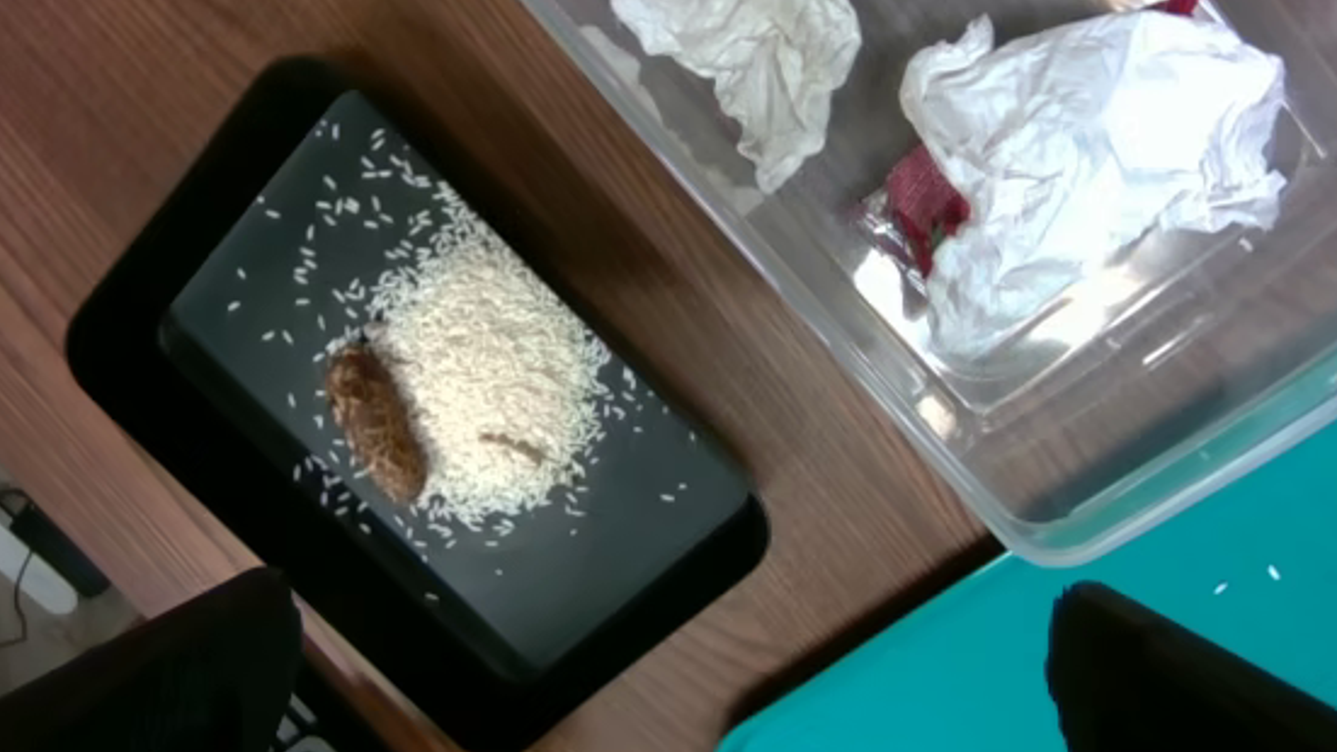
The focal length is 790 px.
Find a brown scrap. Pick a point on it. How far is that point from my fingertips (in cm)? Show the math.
Where the fingertips would meet: at (670, 613), depth ≈ 9.5 cm
Brown scrap: at (379, 423), depth ≈ 34.5 cm
Forward = object depth - fingertip depth = 34.5 - 9.5 = 25.0 cm
Right of the fingertips ≈ -13.0 cm
Down from the fingertips ≈ 0.5 cm
Straight-line distance = √(forward² + right² + down²) = √(25.0² + (-13.0)² + 0.5²) = 28.2 cm
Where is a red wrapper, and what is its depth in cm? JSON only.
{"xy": [923, 202], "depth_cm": 27.5}
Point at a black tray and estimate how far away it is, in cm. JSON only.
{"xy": [217, 260], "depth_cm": 35.5}
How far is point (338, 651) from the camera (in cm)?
40.1
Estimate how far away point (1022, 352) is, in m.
0.318
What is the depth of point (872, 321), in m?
0.323
